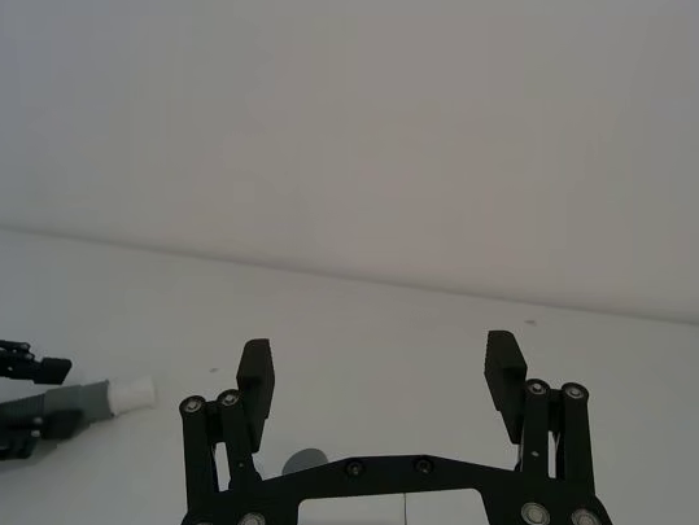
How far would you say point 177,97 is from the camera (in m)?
0.49

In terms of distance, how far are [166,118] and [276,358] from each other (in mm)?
268

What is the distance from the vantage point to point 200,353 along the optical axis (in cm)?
41.4

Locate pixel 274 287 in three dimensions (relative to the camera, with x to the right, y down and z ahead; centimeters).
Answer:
(-7.3, 2.4, 50.1)

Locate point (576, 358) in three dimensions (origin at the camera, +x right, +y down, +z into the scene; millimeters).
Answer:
(182, 77, 407)

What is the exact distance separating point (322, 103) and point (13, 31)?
1.052 ft

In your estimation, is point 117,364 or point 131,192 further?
point 131,192

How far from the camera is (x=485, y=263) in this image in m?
0.49

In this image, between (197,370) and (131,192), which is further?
(131,192)

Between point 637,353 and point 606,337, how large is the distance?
0.03 metres

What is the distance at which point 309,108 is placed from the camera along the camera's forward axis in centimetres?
45.7

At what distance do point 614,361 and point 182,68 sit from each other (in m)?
0.46

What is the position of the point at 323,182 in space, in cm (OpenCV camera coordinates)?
(-2.5, -7.8, 49.0)

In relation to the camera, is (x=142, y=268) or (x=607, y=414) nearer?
(x=607, y=414)

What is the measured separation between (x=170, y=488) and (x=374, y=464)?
0.23 metres

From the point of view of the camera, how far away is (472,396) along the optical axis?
374 mm

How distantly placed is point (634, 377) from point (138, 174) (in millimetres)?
502

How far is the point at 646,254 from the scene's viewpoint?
44.5cm

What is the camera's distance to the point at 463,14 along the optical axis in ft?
1.27

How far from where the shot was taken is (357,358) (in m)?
0.41

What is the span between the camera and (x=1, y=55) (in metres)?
0.51
